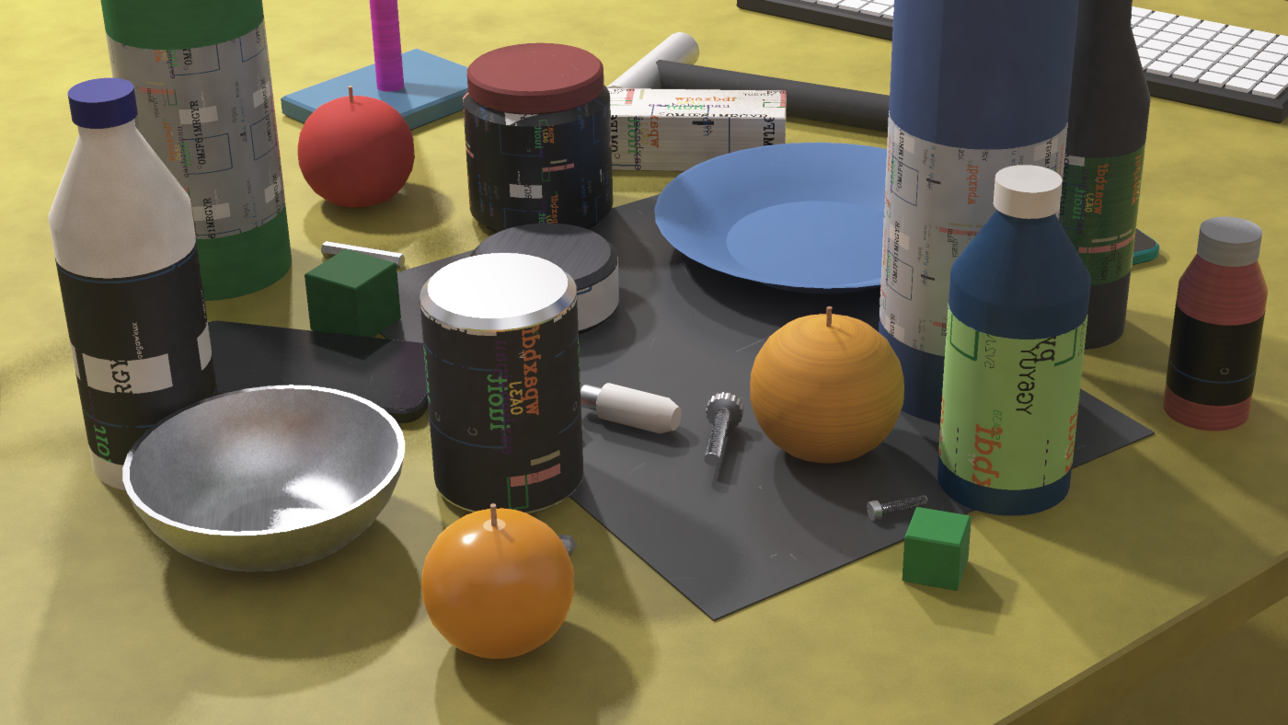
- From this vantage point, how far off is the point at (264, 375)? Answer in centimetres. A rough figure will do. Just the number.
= 110
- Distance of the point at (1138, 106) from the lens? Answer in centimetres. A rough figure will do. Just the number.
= 106
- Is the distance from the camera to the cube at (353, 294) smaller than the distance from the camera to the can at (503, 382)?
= Nope.
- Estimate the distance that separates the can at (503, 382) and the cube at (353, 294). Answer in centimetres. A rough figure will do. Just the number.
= 21
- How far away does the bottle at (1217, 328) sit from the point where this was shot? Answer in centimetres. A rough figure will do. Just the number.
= 102
